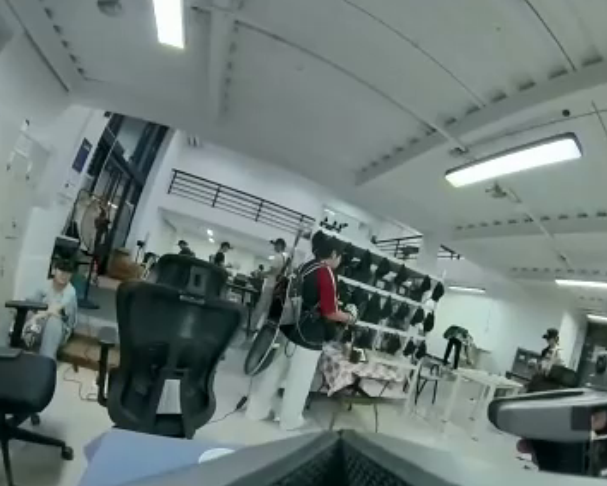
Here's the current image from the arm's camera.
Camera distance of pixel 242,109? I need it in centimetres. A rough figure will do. 286
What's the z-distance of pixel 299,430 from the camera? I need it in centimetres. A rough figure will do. 182
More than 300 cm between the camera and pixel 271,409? No.
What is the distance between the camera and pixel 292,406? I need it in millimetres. 1809
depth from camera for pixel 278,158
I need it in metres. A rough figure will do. 3.40
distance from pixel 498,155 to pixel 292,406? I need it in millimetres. 2566
